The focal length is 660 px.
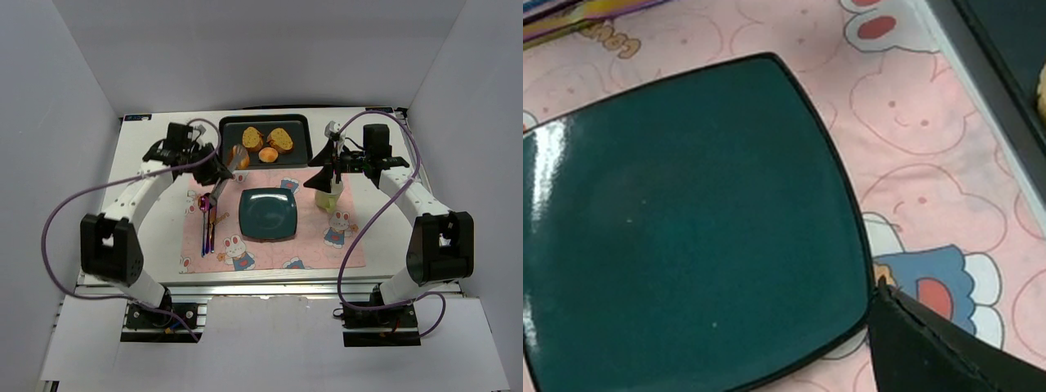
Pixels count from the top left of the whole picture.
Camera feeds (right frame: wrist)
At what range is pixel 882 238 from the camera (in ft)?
1.145

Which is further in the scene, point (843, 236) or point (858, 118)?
point (858, 118)

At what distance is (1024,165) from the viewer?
1.180ft

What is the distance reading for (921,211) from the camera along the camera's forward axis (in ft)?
1.160

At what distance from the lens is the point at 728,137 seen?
1.197 ft

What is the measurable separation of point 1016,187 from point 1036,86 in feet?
0.212

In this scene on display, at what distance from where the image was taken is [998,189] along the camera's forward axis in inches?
13.94

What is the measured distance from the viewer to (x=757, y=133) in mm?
363

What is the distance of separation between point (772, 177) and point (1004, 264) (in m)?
0.124

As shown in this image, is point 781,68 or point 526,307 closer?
point 526,307

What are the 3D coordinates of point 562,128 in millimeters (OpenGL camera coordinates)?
(-129, 39, -375)

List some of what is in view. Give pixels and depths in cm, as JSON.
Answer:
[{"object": "plate", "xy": [685, 234], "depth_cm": 34.5}]

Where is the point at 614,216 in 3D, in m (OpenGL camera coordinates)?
(-0.093, -0.011, -0.353)

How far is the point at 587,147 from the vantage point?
370 mm

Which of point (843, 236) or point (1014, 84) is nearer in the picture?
point (843, 236)

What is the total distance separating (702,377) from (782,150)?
0.415 ft

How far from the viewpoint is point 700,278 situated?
0.332 meters
